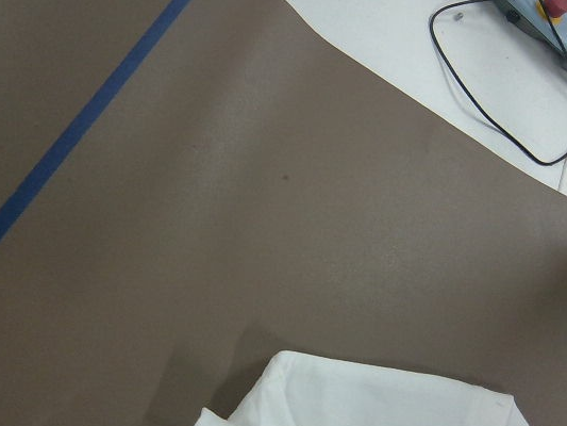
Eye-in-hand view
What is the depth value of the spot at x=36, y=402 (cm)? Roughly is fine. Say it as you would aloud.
twenty-three centimetres
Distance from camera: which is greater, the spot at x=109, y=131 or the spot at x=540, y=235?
the spot at x=540, y=235
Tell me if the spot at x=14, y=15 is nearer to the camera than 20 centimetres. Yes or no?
no
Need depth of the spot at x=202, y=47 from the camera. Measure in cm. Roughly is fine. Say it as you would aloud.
thirty-three centimetres
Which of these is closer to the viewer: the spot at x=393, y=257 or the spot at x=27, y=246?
the spot at x=27, y=246
